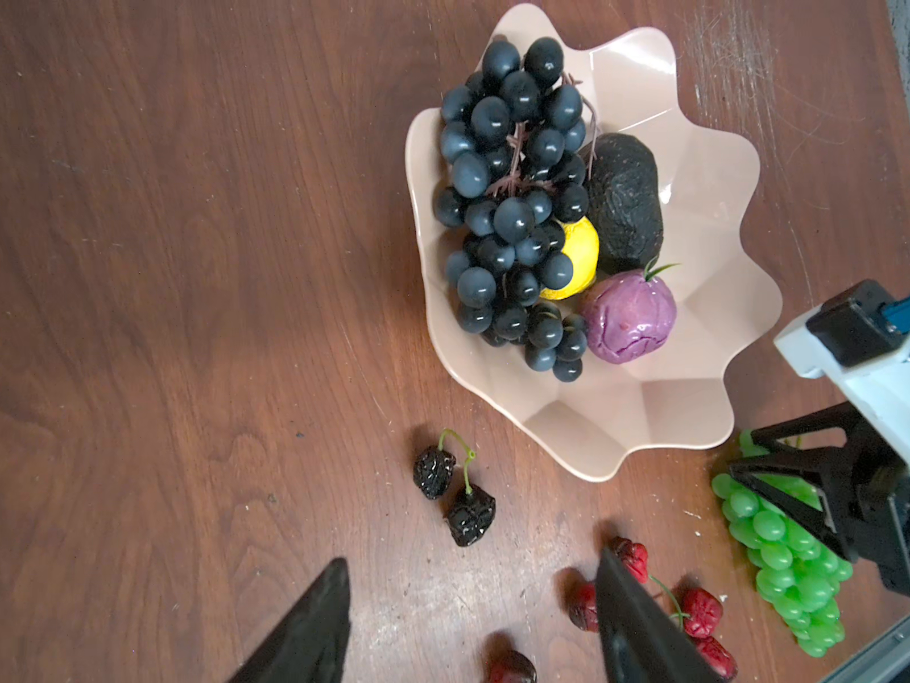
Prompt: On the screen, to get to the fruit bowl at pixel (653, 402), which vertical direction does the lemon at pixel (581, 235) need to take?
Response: down

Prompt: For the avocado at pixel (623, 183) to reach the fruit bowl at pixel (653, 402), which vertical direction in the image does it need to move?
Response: down

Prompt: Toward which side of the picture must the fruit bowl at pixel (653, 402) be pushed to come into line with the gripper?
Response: left

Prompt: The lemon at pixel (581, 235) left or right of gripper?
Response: right

